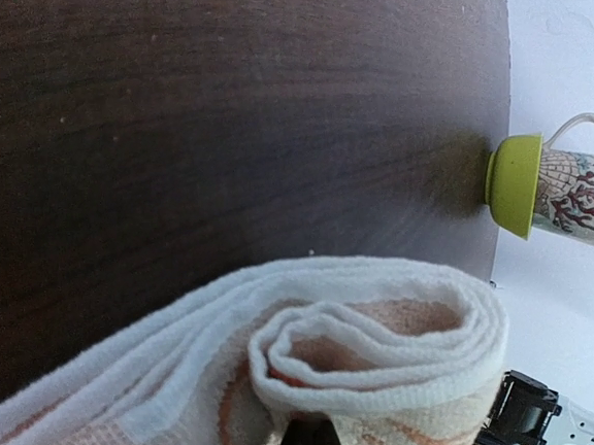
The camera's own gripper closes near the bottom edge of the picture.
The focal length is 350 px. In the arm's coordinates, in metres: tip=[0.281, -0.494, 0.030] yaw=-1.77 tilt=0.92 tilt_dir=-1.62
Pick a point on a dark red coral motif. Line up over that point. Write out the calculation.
Dark red coral motif: at (573, 207)
Where the gripper would land: (310, 436)
Gap right in the image ≈ 0.282 m
Gap up in the image ≈ 0.047 m
Image right, in the arm's axes = (cos(yaw), sin(yaw)) = (cos(-1.77), sin(-1.77)) = (-0.198, -0.980)
Image up, in the arm's axes = (-sin(yaw), cos(yaw)) = (0.980, -0.198)
Move = gap right × image right + gap up × image up = 0.282 × (-0.198, -0.980) + 0.047 × (0.980, -0.198) = (-0.010, -0.286) m
New position = tip + move = (0.281, -0.494) + (-0.010, -0.286) = (0.271, -0.780) m
Distance to move = √((-0.010)² + (-0.286)²) = 0.286 m
Lined up already (within 0.02 m)? 0.286 ≥ 0.02, so no
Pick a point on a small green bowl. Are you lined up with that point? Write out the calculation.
Small green bowl: at (512, 174)
Where the gripper would land: (310, 436)
Gap right in the image ≈ 0.276 m
Gap up in the image ≈ 0.068 m
Image right, in the arm's axes = (cos(yaw), sin(yaw)) = (cos(-1.77), sin(-1.77)) = (-0.198, -0.980)
Image up, in the arm's axes = (-sin(yaw), cos(yaw)) = (0.980, -0.198)
Move = gap right × image right + gap up × image up = 0.276 × (-0.198, -0.980) + 0.068 × (0.980, -0.198) = (0.012, -0.284) m
New position = tip + move = (0.281, -0.494) + (0.012, -0.284) = (0.293, -0.778) m
Distance to move = √(0.012² + (-0.284)²) = 0.284 m
Lined up (within 0.02 m)? 0.284 ≥ 0.02, so no
